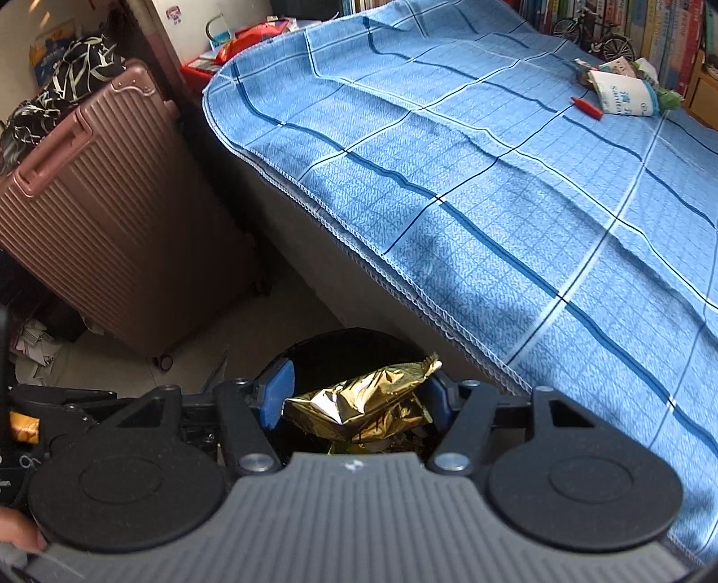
Question: Who is nearer to the camera, pixel [557, 300] or pixel [204, 201]?
A: pixel [557, 300]
B: pixel [204, 201]
Answer: A

Question: distance camera pixel [230, 415]
A: 138 millimetres
B: 74 millimetres
C: 39 millimetres
D: 21 millimetres
Answer: B

Question: Pixel [115, 305] or pixel [347, 177]: which one is nearer the camera?
A: pixel [115, 305]
B: pixel [347, 177]
Answer: B

Question: Quick check: how far is pixel [319, 148] from pixel [230, 415]?
A: 83 millimetres
B: 266 millimetres
C: 180 millimetres
D: 122 millimetres
Answer: B

Question: Need to know if pixel [319, 148] is further from the camera than pixel [506, 296].
A: No
B: Yes
Answer: B

